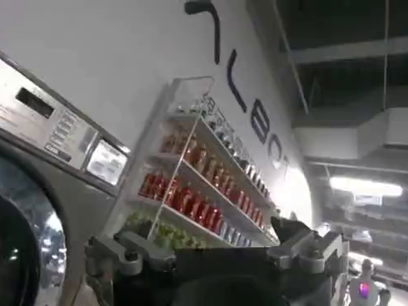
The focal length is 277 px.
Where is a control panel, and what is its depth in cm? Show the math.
Location: (23, 103)
Edges: (4, 129), (30, 81)
Apparent size = √((30 - 4)² + (129 - 81)²) = 55 px
Real size ≈ 10.7 cm
Depth = focal length · real size / apparent size = 277 · 10.7 / 55 = 53.9 cm
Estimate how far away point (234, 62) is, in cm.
310.3
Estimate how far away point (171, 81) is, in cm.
224.4
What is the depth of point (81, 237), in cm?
69.1
